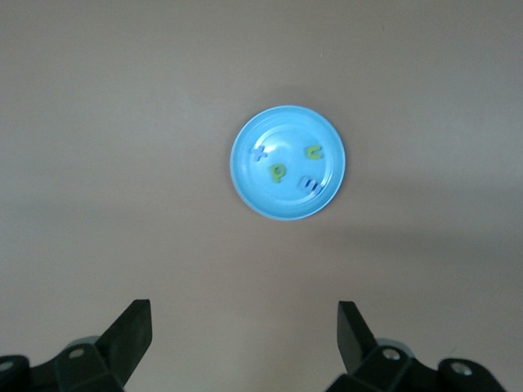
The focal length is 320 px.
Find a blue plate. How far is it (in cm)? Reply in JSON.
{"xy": [288, 155], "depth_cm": 57.1}
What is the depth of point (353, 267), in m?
0.593
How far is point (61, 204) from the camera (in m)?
0.633
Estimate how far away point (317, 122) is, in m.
0.543
